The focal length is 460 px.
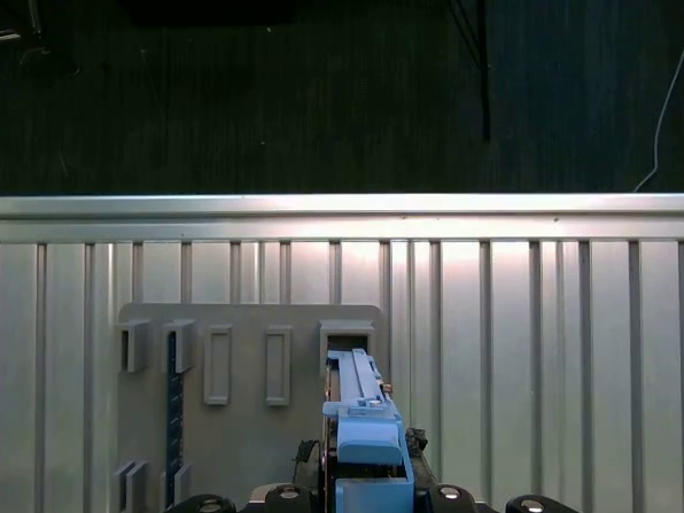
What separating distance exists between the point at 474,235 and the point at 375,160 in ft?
2.766

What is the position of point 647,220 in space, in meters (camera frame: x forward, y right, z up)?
(0.366, 0.245, 0.028)

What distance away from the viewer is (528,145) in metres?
1.184

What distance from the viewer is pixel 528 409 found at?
14.04 inches

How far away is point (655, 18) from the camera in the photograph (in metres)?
1.219

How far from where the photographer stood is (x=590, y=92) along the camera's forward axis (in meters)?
1.198

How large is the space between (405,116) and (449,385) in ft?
3.111

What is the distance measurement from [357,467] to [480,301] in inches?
10.39

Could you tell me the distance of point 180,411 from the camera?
1.111 feet

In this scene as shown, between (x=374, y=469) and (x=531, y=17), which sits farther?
(x=531, y=17)

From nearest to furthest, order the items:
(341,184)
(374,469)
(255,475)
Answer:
(374,469), (255,475), (341,184)

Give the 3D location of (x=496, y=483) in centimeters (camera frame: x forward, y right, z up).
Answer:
(35.3, 12.2, -17.9)

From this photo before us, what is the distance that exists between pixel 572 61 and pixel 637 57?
174 millimetres

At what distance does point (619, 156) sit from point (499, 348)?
1.072 metres

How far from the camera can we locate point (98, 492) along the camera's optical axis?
0.349m

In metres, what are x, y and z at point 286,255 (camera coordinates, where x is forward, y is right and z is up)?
(0.362, -0.044, 0.001)

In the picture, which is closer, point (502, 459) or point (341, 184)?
point (502, 459)

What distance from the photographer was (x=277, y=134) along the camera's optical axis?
1178 mm

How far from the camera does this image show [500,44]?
1.198 m

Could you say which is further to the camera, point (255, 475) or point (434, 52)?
point (434, 52)

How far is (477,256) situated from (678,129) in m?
1.183

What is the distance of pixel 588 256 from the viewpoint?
0.365 metres

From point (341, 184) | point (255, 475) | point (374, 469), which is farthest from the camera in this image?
point (341, 184)
